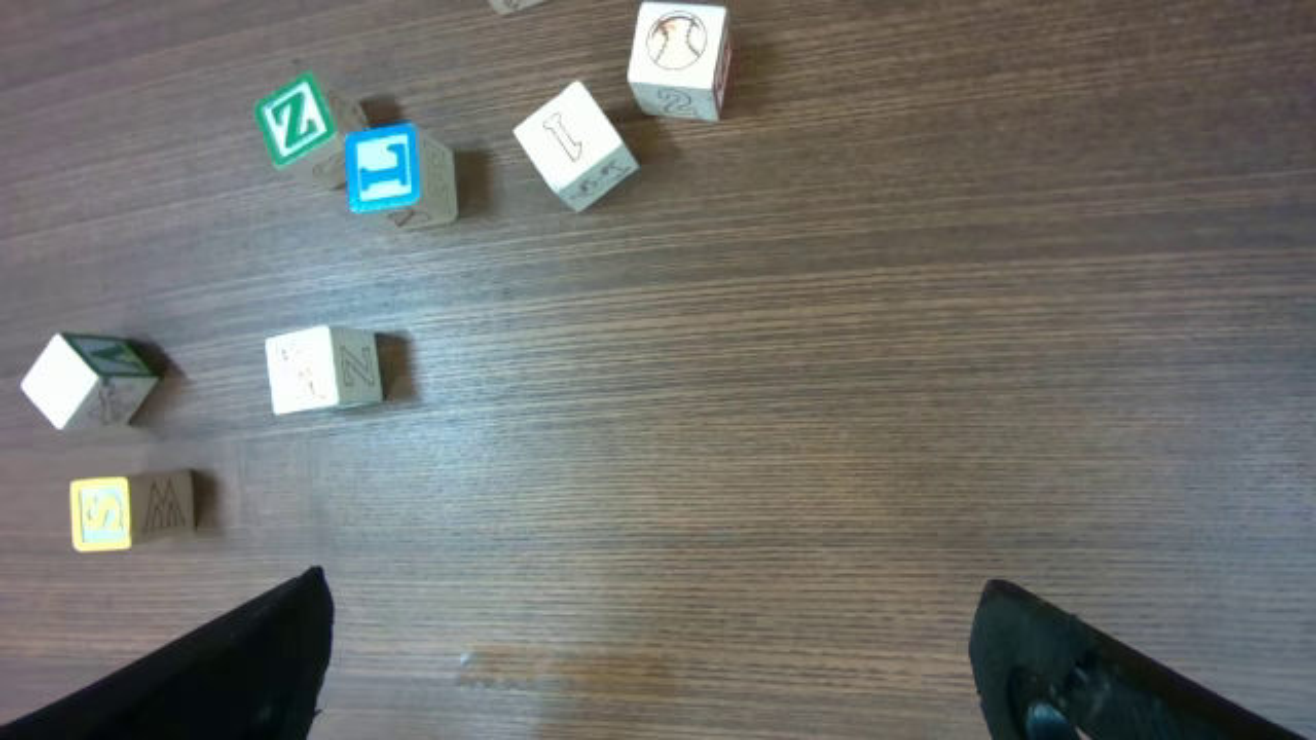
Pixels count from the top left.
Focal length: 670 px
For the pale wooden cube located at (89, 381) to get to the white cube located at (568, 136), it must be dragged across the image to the right.
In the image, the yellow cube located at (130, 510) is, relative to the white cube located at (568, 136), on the left.
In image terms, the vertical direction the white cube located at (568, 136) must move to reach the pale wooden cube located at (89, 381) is down.
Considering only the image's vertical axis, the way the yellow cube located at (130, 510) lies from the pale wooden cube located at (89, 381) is down.
